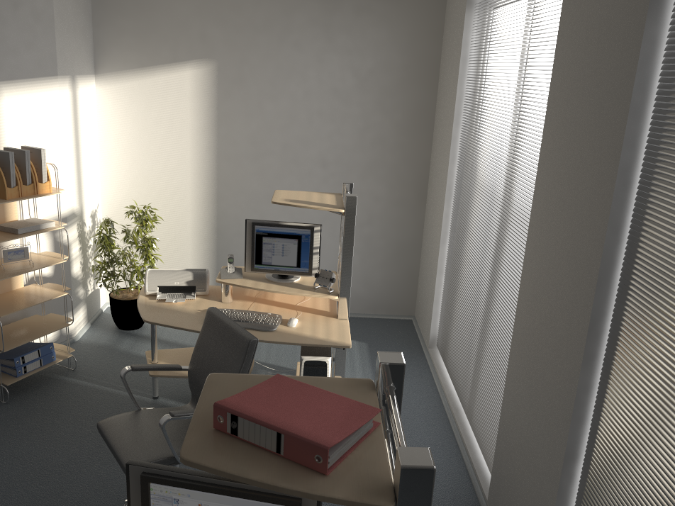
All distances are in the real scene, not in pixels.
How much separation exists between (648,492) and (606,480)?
29 centimetres

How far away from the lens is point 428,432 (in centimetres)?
425

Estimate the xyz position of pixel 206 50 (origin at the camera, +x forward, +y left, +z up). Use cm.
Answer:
(546, 113, 175)

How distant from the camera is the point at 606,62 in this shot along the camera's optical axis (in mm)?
2322

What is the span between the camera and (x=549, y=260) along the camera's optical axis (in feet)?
9.13

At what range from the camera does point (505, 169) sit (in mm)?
3755

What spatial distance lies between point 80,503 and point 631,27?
343 cm

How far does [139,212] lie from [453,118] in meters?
2.77

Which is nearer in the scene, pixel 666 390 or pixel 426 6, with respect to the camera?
pixel 666 390

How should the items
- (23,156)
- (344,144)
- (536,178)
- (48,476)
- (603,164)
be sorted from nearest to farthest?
(603,164)
(536,178)
(48,476)
(23,156)
(344,144)

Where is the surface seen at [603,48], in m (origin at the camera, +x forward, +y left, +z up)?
(2.36, -1.00, 0.77)

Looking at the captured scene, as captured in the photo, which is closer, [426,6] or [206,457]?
[206,457]

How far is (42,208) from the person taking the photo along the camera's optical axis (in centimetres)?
480

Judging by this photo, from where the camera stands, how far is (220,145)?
18.7ft

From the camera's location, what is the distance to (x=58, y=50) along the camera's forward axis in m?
4.71

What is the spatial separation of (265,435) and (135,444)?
1.84 m

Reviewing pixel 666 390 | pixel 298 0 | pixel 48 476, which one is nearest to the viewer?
pixel 666 390

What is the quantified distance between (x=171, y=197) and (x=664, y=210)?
15.1 ft

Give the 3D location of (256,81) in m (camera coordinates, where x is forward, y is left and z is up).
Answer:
(5.54, 0.71, 1.50)

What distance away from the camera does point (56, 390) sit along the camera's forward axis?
14.8 ft

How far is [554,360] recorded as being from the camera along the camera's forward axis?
2.66 meters

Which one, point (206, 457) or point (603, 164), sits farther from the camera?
point (603, 164)

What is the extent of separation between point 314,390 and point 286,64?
4370mm
